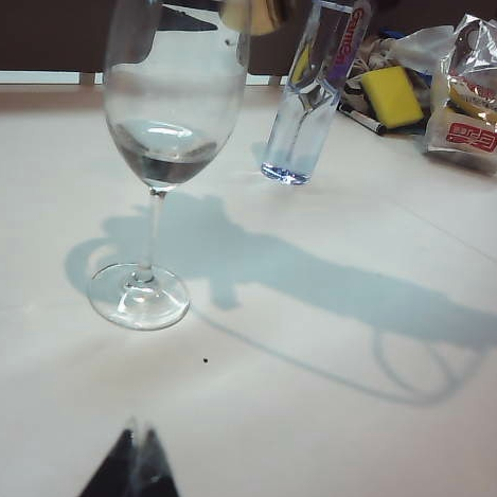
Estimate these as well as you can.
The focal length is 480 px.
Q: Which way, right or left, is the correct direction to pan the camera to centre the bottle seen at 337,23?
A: Right
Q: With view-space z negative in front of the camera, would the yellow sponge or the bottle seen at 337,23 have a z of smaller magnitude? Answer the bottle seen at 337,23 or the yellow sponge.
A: The bottle
